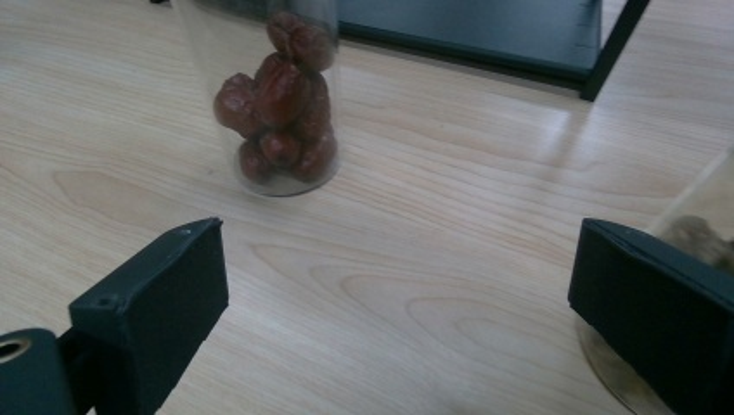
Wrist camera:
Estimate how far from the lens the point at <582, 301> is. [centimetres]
about 8.9 centimetres
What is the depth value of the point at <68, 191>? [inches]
about 7.8 inches
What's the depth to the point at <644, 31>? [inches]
about 13.0 inches
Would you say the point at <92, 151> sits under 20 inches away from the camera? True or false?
true
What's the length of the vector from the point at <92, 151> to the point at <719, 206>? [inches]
about 11.1 inches
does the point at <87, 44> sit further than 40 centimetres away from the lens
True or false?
false
